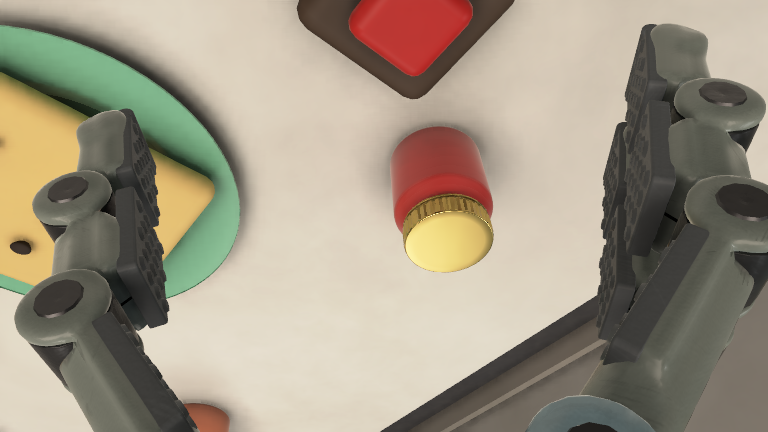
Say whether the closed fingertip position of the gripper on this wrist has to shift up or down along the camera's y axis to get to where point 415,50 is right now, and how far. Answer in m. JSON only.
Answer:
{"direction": "up", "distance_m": 0.079}

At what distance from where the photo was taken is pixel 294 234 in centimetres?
54.9

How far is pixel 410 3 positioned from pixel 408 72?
0.046 m

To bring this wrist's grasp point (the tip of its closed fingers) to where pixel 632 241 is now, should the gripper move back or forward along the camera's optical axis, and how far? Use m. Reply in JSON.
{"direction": "back", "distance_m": 0.045}

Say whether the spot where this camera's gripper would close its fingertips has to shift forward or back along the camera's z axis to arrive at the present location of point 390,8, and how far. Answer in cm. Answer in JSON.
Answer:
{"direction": "forward", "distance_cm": 19.0}

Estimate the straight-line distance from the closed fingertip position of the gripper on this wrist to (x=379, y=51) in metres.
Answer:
0.225

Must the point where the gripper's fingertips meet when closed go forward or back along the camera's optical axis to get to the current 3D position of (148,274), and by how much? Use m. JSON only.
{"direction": "back", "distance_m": 0.037}

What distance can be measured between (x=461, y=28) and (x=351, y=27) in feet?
0.219

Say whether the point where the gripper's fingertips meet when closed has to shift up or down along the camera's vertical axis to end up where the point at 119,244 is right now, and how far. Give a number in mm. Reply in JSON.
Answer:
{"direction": "down", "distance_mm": 29}

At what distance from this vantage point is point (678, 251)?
78 mm

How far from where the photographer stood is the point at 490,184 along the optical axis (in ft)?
1.697

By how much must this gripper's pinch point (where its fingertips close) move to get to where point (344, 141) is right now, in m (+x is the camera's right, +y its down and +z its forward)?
(-0.032, -0.039, 0.334)

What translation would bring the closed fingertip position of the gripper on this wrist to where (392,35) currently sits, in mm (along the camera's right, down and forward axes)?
(6, -86, 202)

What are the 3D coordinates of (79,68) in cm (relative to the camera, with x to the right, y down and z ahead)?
(-21.5, -10.4, 40.5)

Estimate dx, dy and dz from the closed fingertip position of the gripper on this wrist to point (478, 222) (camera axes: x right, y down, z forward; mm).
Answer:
(69, 28, 265)

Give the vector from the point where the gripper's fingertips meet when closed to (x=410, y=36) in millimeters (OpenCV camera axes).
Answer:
(17, -86, 203)

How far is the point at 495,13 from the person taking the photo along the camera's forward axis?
0.366m

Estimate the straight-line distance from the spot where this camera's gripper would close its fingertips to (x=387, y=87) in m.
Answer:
0.310

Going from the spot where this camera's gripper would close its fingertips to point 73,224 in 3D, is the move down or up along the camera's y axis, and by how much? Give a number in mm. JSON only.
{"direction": "down", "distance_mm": 25}

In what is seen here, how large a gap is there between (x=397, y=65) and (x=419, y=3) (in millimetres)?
43
